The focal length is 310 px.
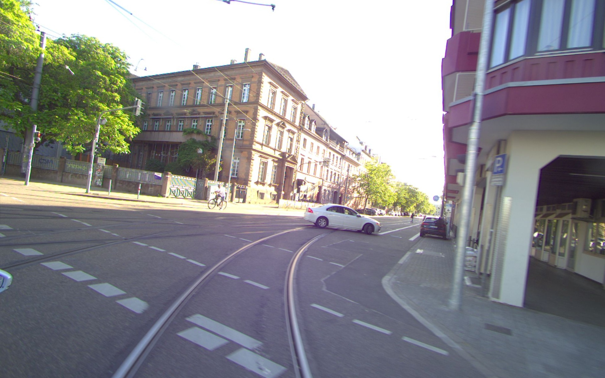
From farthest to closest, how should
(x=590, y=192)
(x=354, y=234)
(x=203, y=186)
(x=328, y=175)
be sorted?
1. (x=328, y=175)
2. (x=203, y=186)
3. (x=354, y=234)
4. (x=590, y=192)

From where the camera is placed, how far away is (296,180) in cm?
4603

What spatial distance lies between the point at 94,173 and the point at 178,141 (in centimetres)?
1515

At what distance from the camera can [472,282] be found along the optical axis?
25.9 ft

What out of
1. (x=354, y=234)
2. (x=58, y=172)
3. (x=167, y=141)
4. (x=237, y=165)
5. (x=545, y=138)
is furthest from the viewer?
(x=167, y=141)

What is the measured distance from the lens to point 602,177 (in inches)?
285

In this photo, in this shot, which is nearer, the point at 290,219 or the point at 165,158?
the point at 290,219

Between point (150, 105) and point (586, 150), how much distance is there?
5006 cm

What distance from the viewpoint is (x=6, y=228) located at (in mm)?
6774

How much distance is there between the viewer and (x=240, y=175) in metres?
35.5

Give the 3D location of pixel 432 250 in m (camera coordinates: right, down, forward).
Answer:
(6.03, 2.39, 14.56)

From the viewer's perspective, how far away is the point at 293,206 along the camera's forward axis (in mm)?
39621

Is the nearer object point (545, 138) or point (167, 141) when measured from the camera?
point (545, 138)

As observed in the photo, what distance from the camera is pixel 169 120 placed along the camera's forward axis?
43.3 m

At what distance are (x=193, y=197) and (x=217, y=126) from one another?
13.3 m

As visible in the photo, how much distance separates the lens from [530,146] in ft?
20.3

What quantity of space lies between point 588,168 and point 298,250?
23.0ft

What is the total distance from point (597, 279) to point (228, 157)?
108ft

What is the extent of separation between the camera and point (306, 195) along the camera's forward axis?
50.1 m

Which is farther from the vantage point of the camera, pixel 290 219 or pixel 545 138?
pixel 290 219

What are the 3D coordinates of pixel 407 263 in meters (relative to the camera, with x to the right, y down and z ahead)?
(3.36, 2.04, 10.04)

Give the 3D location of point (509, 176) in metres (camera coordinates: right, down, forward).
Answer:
(4.28, -0.41, 6.48)

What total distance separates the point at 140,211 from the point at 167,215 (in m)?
1.30
